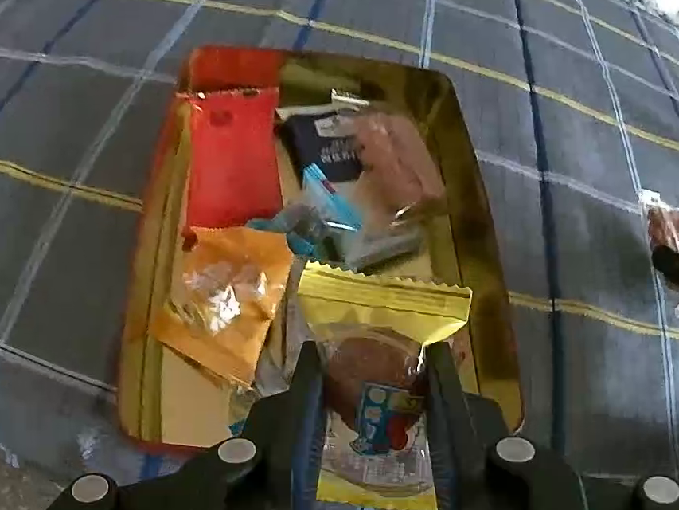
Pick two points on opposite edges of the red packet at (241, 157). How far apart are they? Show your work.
Physical span ≈ 5.2 cm
Endpoints: (191, 159), (276, 156)
Apparent span = √((276 - 191)² + (159 - 156)²) = 85 px
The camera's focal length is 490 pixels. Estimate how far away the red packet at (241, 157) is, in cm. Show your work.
Depth = focal length · physical span / apparent span = 490 · 5.2 / 85 = 30.0 cm
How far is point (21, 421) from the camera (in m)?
0.185
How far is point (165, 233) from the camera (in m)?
0.258
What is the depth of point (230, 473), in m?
0.069
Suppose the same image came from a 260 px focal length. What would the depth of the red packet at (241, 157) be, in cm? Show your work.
Depth = focal length · physical span / apparent span = 260 · 5.2 / 85 = 15.9 cm
